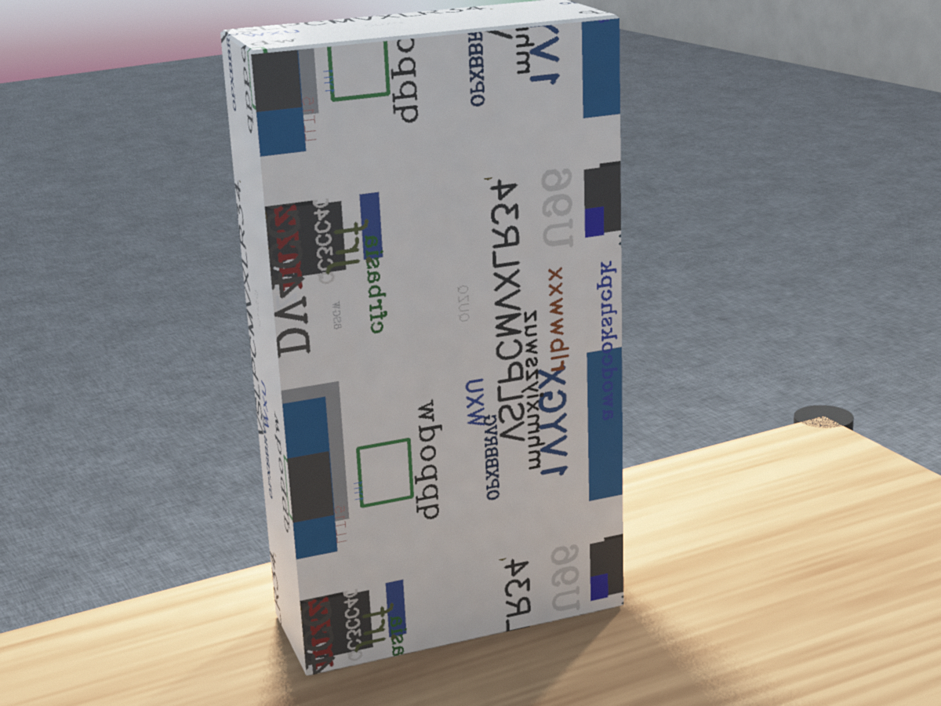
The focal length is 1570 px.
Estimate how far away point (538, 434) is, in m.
0.413
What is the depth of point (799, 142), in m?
3.445
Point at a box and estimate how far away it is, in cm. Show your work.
Position in the image: (434, 319)
Endpoints: (418, 11), (476, 638)
Apparent size = √((476 - 418)² + (638 - 11)²) = 630 px
Real size ≈ 16.7 cm
Depth = focal length · real size / apparent size = 1570 · 16.7 / 630 = 41.6 cm
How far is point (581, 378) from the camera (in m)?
0.413
